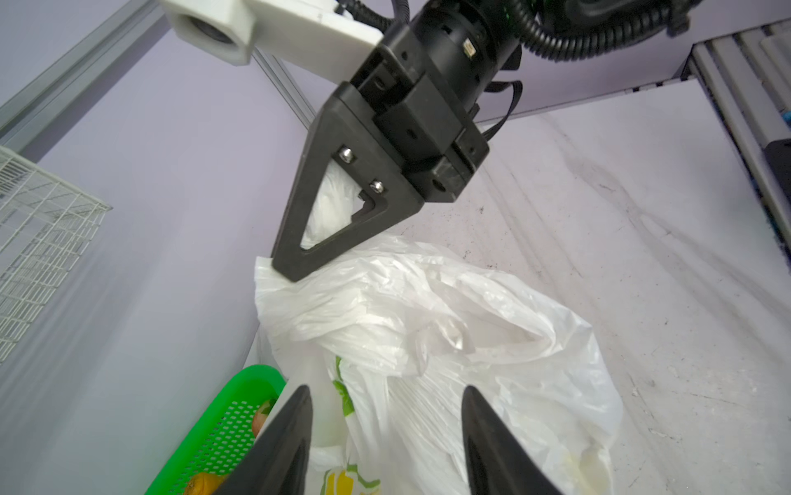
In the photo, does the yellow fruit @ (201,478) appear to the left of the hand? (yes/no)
yes
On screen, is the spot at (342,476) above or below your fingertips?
below
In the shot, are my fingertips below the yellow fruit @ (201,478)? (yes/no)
no
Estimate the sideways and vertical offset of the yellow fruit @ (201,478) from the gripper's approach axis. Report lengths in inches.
left by 9in, down by 12in
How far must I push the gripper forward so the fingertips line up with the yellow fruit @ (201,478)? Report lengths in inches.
roughly 5in
